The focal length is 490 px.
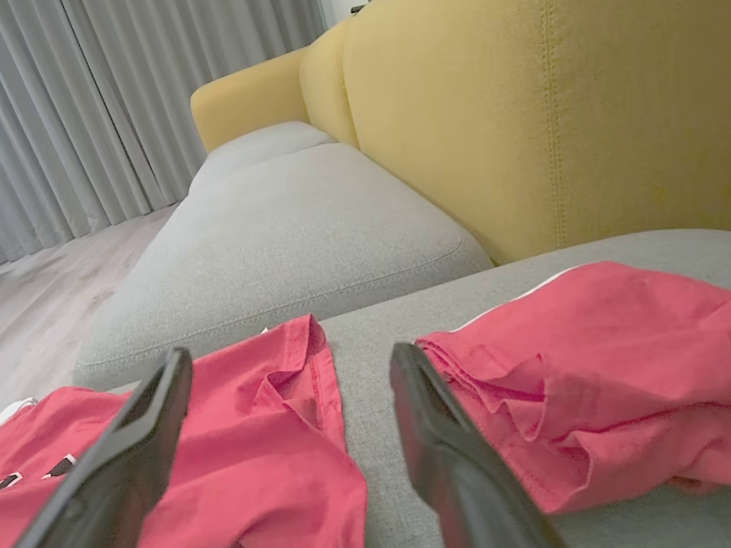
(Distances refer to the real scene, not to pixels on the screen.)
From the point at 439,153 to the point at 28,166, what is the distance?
352.0 centimetres

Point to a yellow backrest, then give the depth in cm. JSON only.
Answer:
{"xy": [574, 72], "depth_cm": 51.8}

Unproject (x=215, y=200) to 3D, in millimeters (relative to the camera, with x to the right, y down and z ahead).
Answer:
(-348, -173, 1122)

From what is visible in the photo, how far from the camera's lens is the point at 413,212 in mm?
710

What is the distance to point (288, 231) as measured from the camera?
0.720 m

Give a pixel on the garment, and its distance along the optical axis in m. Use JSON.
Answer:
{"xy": [243, 462], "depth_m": 0.223}

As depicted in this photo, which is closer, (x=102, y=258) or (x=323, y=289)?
(x=323, y=289)

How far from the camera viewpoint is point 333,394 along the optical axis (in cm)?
29.8

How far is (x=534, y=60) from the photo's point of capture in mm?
530

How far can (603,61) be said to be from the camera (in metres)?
0.513

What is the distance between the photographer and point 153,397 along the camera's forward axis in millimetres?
87

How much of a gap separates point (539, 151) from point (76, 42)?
11.634 ft

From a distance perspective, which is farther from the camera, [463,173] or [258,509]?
[463,173]

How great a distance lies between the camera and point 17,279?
269.5 centimetres

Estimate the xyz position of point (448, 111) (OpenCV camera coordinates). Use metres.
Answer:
(0.113, -0.227, 0.742)

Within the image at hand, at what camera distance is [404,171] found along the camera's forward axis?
1.058 meters

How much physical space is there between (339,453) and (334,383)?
9.2 centimetres

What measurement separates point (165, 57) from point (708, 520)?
3.709 m

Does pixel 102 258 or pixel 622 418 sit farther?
pixel 102 258
